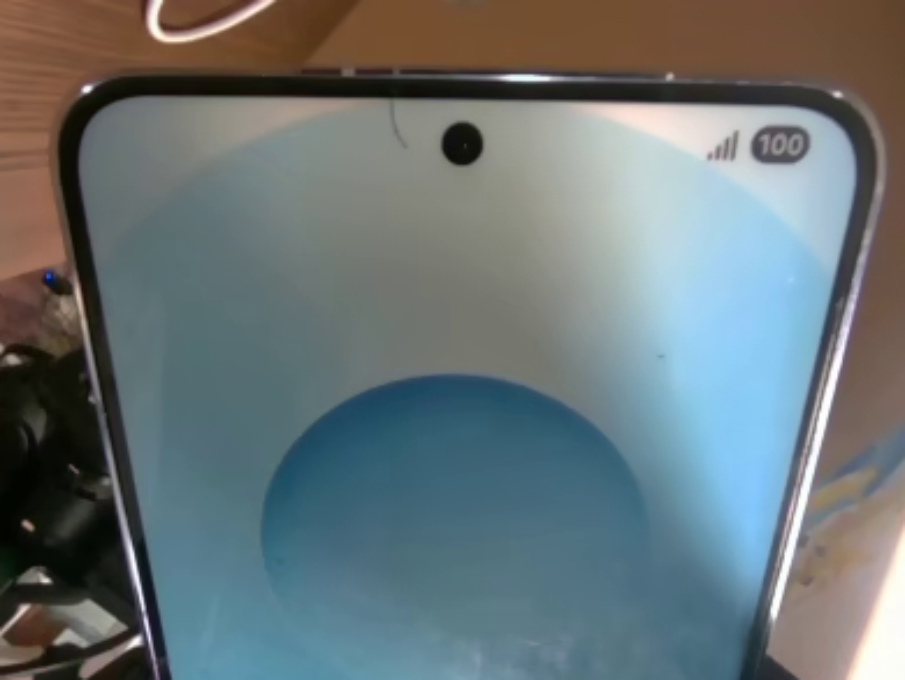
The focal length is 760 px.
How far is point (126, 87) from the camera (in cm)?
6.2
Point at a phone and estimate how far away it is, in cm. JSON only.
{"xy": [467, 293], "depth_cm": 7.0}
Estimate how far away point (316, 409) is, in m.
0.07
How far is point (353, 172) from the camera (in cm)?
6.6
